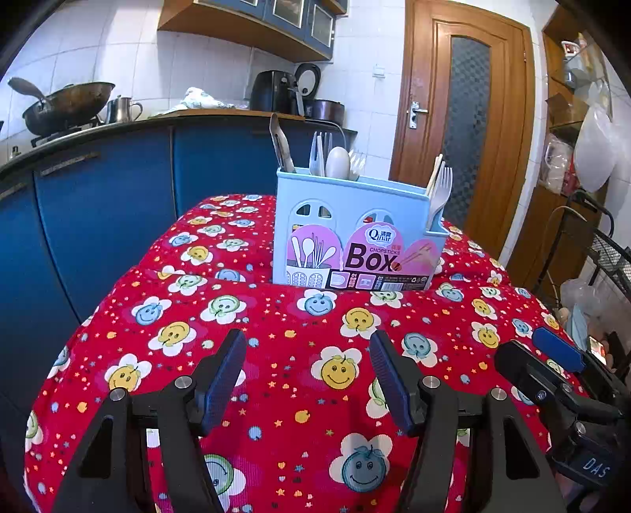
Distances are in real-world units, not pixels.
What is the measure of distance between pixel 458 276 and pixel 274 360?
11.87 inches

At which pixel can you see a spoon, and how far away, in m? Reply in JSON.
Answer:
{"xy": [337, 163], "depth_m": 0.240}

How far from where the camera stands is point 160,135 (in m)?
0.458

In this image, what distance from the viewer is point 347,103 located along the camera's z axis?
4.366 feet

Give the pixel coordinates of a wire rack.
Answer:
(607, 257)

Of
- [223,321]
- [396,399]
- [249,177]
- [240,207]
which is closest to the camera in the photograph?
[396,399]

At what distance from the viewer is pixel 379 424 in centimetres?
12.8

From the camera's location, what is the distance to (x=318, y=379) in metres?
0.157

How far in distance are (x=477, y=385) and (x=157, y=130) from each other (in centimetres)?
73.8

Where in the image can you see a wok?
(67, 105)

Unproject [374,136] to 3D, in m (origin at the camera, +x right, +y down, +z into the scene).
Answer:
(0.411, -0.862, 1.362)

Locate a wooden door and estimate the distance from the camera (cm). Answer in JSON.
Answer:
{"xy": [465, 130], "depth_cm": 103.9}

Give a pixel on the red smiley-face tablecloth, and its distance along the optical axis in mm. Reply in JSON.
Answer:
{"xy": [300, 355], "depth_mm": 175}

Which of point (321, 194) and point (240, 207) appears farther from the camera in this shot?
point (240, 207)

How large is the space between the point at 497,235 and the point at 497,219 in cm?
10.2

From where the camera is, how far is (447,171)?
0.240 m

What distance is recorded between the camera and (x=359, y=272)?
0.242 metres

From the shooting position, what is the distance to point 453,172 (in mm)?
1199

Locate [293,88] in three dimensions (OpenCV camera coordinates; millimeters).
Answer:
(-87, -931, 998)

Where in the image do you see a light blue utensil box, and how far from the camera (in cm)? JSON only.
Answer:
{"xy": [357, 233], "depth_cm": 22.0}

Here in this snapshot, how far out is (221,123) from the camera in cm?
60.0

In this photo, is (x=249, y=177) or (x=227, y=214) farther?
(x=249, y=177)

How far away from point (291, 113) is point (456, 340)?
4.136 ft
